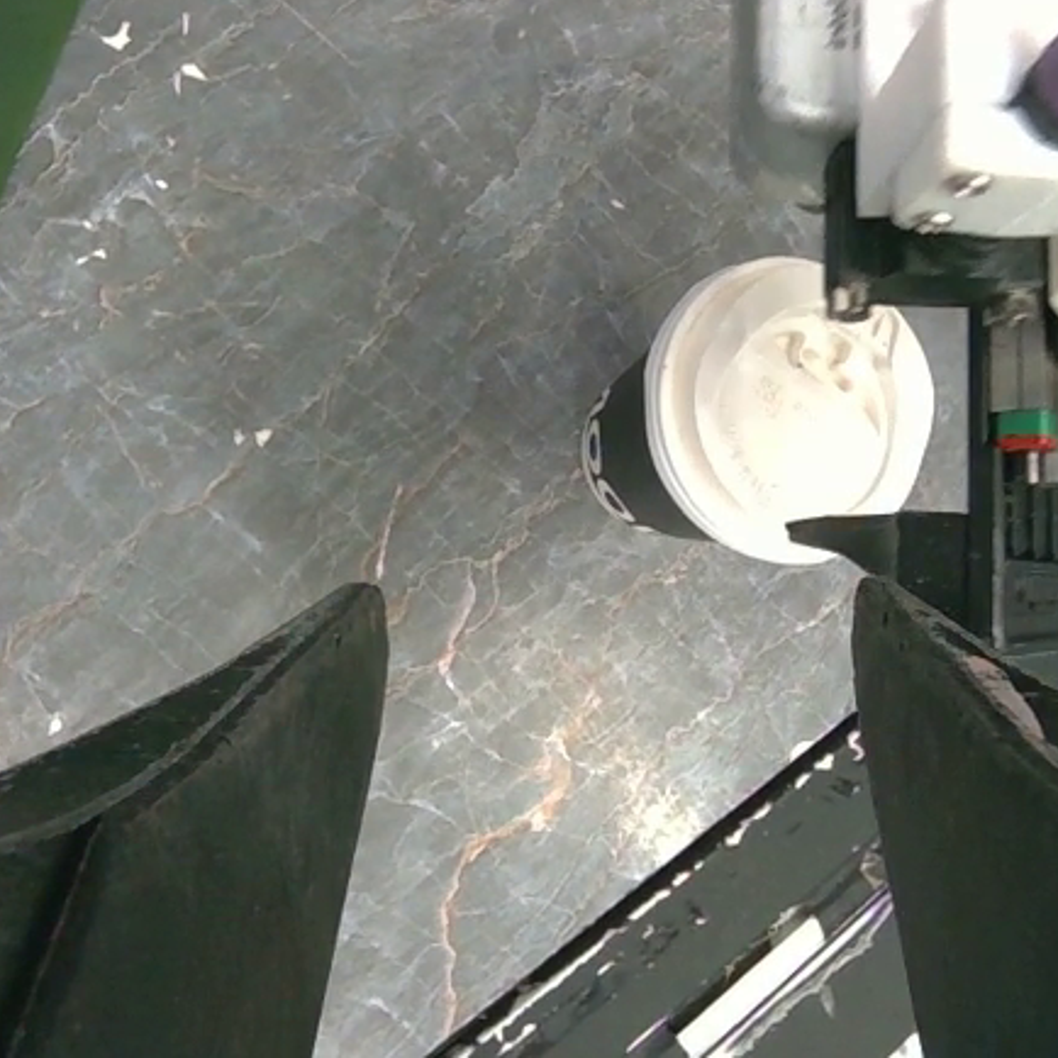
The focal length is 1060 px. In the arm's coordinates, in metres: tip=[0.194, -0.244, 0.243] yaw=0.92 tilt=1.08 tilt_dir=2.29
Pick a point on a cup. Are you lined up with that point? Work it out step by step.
Cup: pixel (759, 430)
Where the gripper would land if it went straight down: (382, 631)
Offset right in the image ≈ 0.084 m
Offset up in the image ≈ 0.054 m
Image right, in the arm's axes = (cos(yaw), sin(yaw)) = (cos(0.92), sin(0.92)) = (0.606, 0.796)
Image up, in the arm's axes = (-sin(yaw), cos(yaw)) = (-0.796, 0.606)
Move = offset right * image right + offset up * image up = 0.084 * (0.606, 0.796) + 0.054 * (-0.796, 0.606) = (0.008, 0.100) m
New position = tip + move = (0.194, -0.244) + (0.008, 0.100) = (0.202, -0.144) m
Distance to move = sqrt(0.008^2 + 0.100^2) = 0.100 m
Lined up (within 0.02 m)? 0.100 >= 0.02, so no
